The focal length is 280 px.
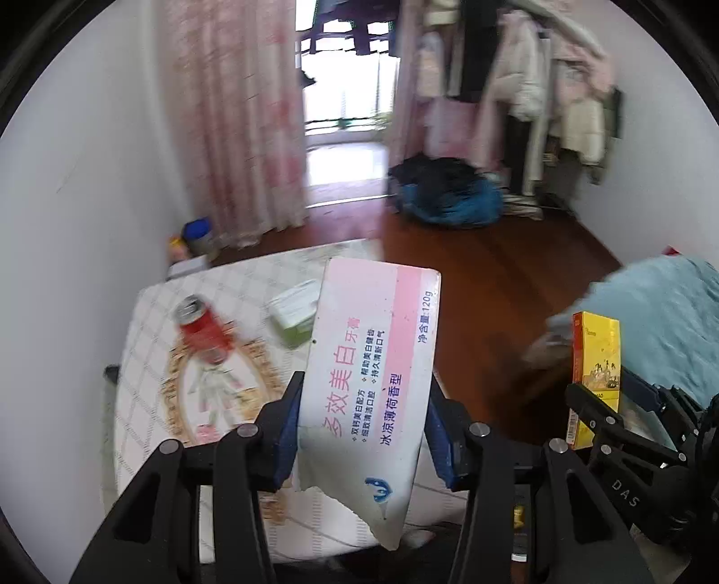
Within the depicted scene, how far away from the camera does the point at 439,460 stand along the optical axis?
7.5cm

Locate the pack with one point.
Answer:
(596, 355)

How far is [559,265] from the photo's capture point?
4.276ft

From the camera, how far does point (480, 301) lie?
1.104m

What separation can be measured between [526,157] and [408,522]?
1.576m

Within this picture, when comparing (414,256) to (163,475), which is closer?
(163,475)

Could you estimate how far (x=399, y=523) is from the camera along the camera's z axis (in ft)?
0.268

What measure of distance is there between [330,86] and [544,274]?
2.526 meters

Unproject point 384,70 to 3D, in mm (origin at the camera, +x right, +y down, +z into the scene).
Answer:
(238, -2413, 2056)

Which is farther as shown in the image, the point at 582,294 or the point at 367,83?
the point at 367,83

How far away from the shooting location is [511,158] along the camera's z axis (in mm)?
1203

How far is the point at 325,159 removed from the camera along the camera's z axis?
2106 millimetres

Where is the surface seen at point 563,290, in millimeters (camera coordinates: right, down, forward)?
(1066, -73, 1165)

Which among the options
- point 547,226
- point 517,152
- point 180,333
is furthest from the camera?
point 547,226

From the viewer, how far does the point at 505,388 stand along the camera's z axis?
0.848 m

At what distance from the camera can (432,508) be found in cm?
28.1

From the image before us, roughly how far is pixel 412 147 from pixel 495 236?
693 millimetres

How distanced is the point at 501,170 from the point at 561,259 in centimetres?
65.2

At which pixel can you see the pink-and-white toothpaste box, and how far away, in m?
[373,382], 0.091 m
